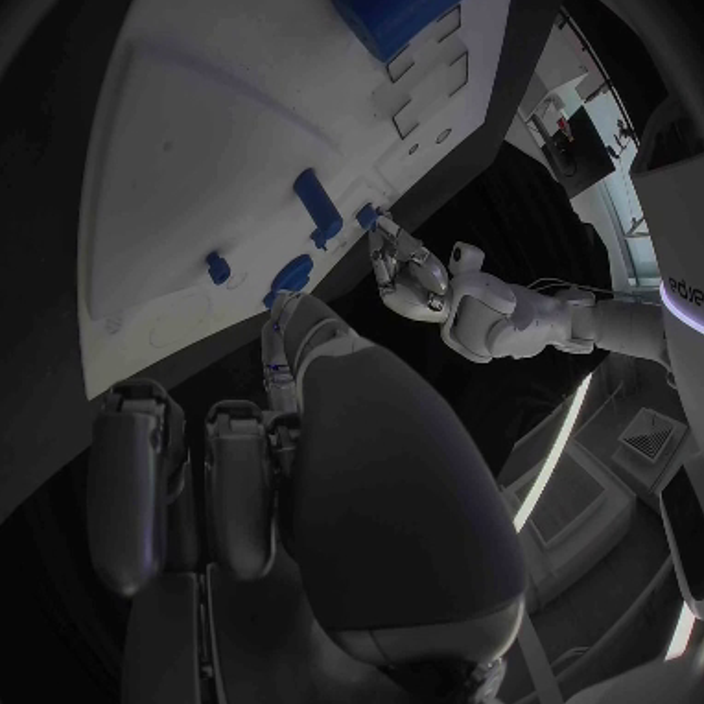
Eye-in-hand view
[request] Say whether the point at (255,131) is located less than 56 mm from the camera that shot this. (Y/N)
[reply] N
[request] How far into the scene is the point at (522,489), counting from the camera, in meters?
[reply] 1.861
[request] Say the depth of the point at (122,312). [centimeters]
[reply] 11.7
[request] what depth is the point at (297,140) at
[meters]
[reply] 0.118
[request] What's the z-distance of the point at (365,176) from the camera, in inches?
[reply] 9.1
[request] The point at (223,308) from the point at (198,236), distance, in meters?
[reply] 0.143
